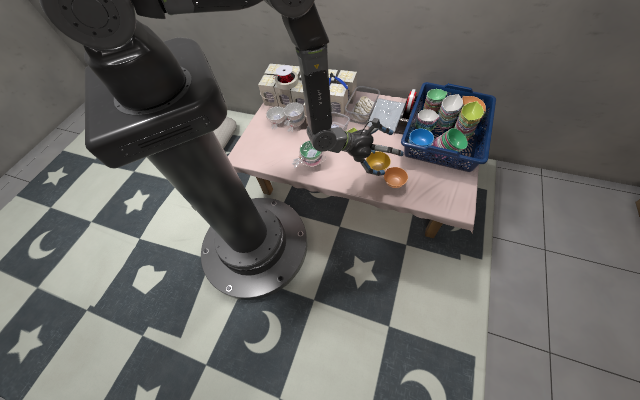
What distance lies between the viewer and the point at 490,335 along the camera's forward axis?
3.400 feet

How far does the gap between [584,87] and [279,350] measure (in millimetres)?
1485

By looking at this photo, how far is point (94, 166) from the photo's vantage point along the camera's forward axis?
1663mm

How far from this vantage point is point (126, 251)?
1346 millimetres

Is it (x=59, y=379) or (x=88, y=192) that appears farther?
(x=88, y=192)

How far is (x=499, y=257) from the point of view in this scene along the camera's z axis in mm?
1182

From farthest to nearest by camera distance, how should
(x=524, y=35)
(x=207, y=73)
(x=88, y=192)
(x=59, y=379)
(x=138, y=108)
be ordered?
(x=88, y=192) → (x=59, y=379) → (x=524, y=35) → (x=207, y=73) → (x=138, y=108)

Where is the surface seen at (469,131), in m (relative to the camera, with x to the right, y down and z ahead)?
(0.542, -0.249, 1.027)

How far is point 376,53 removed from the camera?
119.2 cm

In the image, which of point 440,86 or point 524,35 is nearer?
point 524,35

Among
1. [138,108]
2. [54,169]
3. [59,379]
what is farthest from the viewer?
[54,169]

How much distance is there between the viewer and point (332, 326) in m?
1.093

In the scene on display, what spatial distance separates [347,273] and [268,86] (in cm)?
87.5

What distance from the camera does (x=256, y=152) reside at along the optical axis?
1.183 m

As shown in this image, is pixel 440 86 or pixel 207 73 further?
pixel 440 86

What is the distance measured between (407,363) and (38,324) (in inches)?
59.74

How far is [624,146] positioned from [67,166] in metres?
2.803

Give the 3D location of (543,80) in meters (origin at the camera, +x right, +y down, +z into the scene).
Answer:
(0.837, -0.448, 1.061)

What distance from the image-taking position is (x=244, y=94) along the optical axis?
65.61 inches

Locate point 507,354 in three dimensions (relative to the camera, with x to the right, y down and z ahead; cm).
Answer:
(66.3, 54.6, 100.1)

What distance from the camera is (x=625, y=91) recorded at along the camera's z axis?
3.283 ft

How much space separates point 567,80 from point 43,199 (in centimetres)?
252.6

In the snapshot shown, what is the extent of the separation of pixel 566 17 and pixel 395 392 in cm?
133.6
